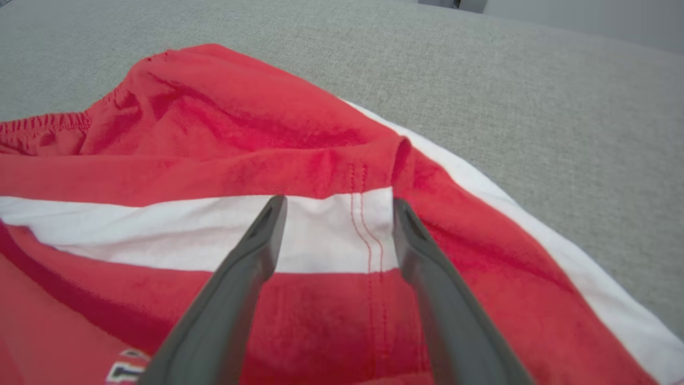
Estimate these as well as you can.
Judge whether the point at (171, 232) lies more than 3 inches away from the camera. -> yep
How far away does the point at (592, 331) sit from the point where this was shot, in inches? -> 3.7 inches
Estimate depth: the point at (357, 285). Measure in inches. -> 4.1 inches
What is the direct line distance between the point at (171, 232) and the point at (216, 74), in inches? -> 3.3 inches
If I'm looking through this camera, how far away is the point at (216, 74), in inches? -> 5.5 inches
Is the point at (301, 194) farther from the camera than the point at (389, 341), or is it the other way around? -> the point at (301, 194)
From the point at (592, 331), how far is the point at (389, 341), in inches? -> 3.0 inches
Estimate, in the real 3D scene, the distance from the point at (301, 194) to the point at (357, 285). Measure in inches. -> 1.8 inches
